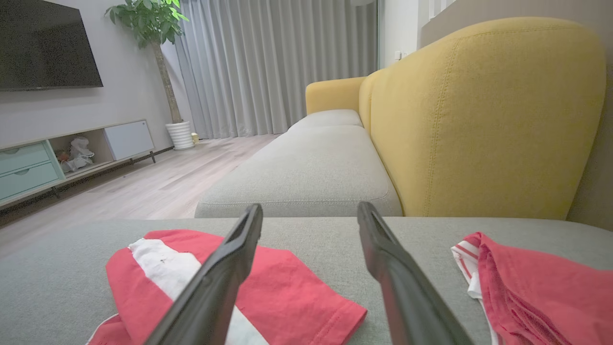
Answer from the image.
For the grey sofa seat at pixel (311, 168) versus the garment at pixel (297, 283), the deeper object is the grey sofa seat.
Looking through the camera, the yellow backrest at pixel (483, 115) is about 39.9 cm away.
Point (132, 12) sits 255.7 cm from the camera.
Comparing point (244, 323) and point (279, 204), the more distant object is point (279, 204).
